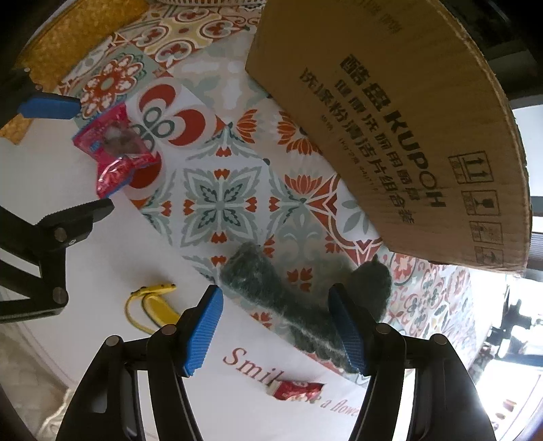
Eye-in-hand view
For the spot at pixel 396,77 versus the spot at pixel 249,398, the deeper object is the spot at pixel 249,398.
In this image, the spot at pixel 401,319 is behind the spot at pixel 183,330 by roughly 0.15 metres.
The estimated distance from the spot at pixel 330,139 to the spot at pixel 183,330 is 0.16 metres.
Of the spot at pixel 330,139 and the spot at pixel 392,157, the camera is closer to the spot at pixel 392,157.
Measured in 3D, the distance from the spot at pixel 249,398 to the spot at pixel 145,91 is 0.33 metres.
From where the picture was taken, the spot at pixel 145,91 is about 0.13 metres away.
The segment joining the spot at pixel 392,157 and the spot at pixel 401,319 has a length of 0.22 metres.
